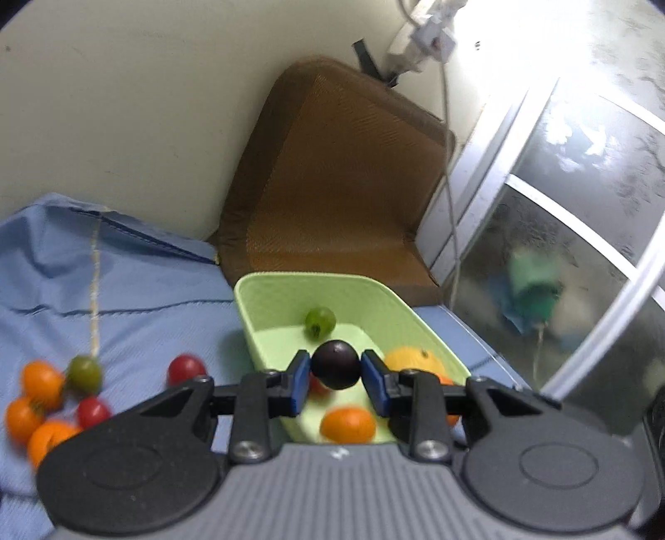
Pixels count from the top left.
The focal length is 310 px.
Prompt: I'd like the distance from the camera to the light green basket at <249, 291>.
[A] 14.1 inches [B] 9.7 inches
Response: B

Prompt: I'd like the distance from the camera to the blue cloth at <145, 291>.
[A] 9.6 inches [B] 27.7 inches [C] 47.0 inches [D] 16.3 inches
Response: A

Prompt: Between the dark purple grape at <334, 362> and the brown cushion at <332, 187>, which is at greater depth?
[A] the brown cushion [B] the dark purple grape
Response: A

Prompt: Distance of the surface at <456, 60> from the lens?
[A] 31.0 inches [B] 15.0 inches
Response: B

